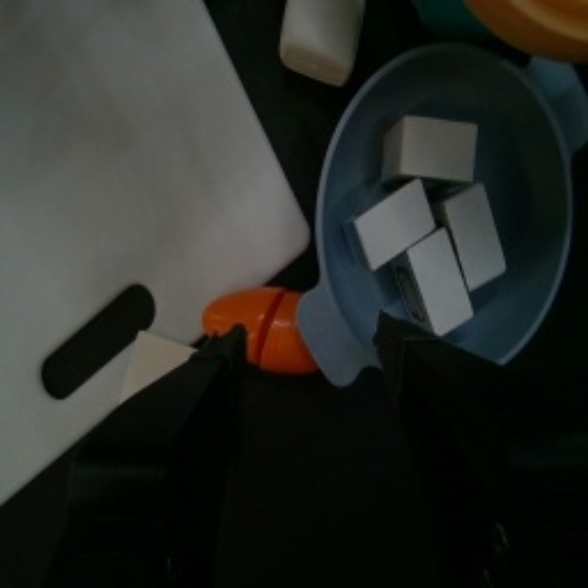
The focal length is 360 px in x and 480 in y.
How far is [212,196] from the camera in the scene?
0.667ft

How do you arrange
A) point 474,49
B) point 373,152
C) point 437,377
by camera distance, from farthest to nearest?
point 373,152 > point 474,49 > point 437,377

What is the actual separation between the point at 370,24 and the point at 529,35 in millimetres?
125

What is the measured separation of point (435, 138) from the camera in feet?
0.53

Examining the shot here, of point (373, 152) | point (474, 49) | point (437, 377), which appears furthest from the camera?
point (373, 152)

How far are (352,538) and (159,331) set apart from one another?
147 millimetres

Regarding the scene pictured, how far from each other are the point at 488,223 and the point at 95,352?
21.5cm

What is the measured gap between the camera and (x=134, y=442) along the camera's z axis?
0.249 ft

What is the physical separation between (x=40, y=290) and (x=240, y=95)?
142 millimetres

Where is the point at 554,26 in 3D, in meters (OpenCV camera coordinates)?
(0.065, -0.050, 0.090)

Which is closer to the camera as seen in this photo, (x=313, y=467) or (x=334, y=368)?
(x=334, y=368)

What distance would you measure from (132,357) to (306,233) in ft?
0.37

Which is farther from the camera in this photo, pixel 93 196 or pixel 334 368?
pixel 93 196

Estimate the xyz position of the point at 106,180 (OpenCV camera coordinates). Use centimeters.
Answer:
(-10.7, -4.8, 20.3)

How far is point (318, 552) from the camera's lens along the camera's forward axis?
215 millimetres

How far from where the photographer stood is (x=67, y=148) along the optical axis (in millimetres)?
202

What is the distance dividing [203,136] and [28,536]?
8.16 inches

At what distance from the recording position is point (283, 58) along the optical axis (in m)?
0.18

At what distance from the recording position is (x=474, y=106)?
0.17 m

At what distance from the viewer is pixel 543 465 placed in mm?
70

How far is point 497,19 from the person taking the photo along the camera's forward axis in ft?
0.31

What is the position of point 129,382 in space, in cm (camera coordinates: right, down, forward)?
(-9.6, 3.9, 20.7)

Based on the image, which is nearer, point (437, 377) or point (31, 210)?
point (437, 377)
